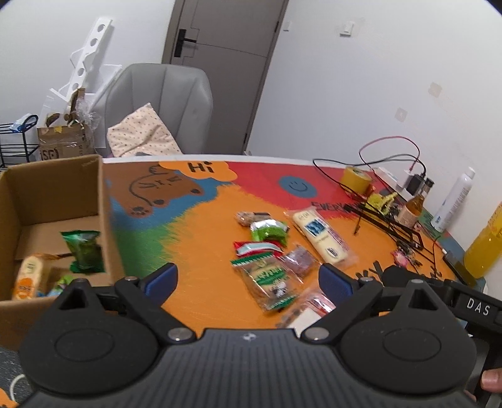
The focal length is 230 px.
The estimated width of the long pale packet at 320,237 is 1.8 inches.
